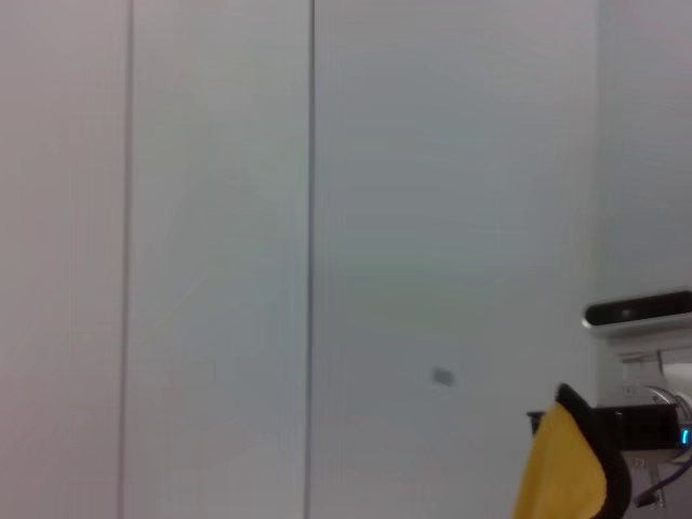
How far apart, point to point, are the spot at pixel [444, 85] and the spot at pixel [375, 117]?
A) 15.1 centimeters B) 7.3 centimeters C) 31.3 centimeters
B)
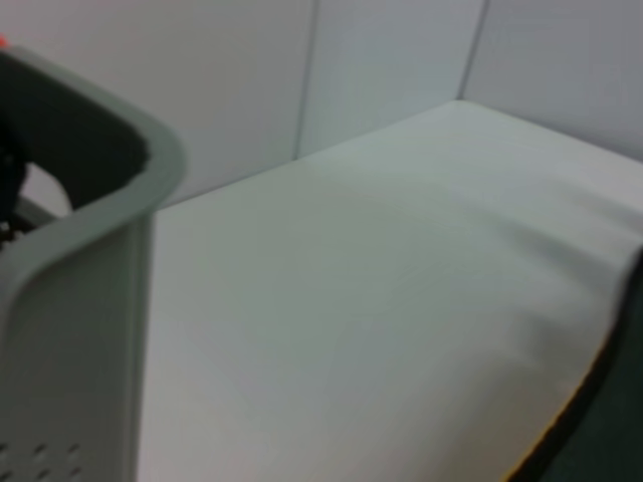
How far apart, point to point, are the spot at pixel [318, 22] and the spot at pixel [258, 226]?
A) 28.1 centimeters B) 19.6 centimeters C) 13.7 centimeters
B)
